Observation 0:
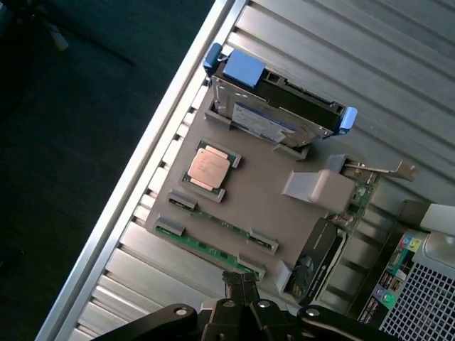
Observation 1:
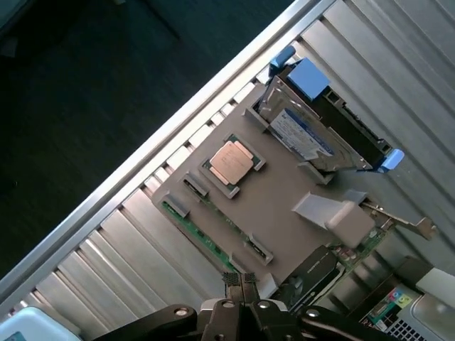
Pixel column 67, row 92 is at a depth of 121.2 centimetres.
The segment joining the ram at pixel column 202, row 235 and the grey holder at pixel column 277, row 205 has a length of 10.0 centimetres.
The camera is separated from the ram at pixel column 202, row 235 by 34.3 centimetres.
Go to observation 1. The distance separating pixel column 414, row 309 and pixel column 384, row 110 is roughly 23.9 centimetres.
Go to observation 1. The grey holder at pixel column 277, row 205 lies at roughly 35.3 centimetres from the camera.
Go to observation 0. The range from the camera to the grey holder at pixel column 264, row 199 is 35.4 centimetres.
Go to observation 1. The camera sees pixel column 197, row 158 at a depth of 35.5 centimetres.
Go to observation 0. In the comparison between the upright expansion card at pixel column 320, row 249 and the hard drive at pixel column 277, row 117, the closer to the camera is the hard drive.
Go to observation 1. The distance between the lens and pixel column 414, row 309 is 30.2 centimetres.
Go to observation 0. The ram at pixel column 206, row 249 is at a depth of 33.6 centimetres.
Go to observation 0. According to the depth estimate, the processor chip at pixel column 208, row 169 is 34.0 centimetres from the camera.
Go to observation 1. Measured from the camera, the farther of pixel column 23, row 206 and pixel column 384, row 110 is pixel column 23, row 206.
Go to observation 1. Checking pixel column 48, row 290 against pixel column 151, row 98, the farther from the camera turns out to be pixel column 151, row 98.
